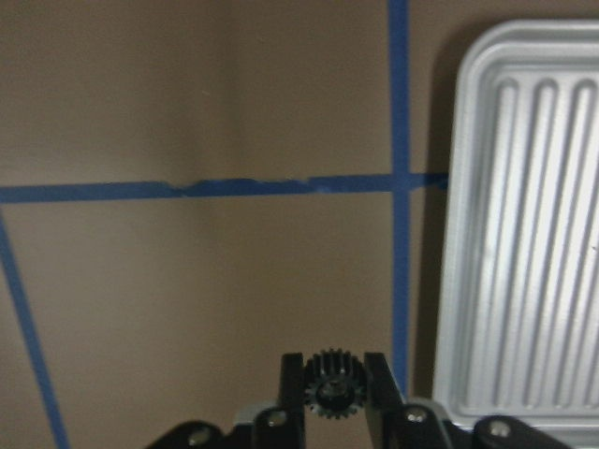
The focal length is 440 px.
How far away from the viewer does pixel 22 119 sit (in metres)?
0.239

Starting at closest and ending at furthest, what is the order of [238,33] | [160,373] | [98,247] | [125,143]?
[238,33] → [125,143] → [98,247] → [160,373]

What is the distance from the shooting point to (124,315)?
0.278 meters

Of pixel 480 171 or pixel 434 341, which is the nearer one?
pixel 480 171

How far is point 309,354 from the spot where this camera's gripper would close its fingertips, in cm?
12.6

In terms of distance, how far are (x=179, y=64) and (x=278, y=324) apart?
163 mm

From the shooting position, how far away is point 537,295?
0.264 metres

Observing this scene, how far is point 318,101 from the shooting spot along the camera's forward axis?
232 mm

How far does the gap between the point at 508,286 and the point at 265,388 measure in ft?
0.554

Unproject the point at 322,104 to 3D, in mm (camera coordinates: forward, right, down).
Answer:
(232, 11, -64)

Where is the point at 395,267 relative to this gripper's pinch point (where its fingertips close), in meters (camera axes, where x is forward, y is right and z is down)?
(0.101, 0.045, -0.032)

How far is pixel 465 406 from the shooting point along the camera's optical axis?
0.952ft

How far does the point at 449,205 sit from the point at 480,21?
0.094 m

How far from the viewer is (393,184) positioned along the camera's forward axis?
0.804 ft

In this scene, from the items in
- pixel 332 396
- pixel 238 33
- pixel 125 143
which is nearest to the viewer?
pixel 332 396

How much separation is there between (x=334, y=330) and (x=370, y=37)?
17.2 centimetres

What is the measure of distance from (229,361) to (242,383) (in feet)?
0.061

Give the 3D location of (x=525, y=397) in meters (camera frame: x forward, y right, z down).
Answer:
(0.287, 0.148, 0.114)

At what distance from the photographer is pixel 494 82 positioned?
22.5 cm

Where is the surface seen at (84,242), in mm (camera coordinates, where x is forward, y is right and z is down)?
(262, -131, 11)

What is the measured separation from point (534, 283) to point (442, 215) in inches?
2.88

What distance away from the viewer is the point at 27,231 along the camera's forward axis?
26.1cm

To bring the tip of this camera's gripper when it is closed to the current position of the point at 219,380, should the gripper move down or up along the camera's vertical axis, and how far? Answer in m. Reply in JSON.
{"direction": "down", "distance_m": 0.047}

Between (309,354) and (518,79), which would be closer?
(518,79)

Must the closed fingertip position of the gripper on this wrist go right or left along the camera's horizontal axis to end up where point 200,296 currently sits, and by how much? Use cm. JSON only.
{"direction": "left", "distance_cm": 7.5}

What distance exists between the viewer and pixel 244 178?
0.247 m

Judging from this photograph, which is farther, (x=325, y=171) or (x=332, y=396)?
(x=325, y=171)
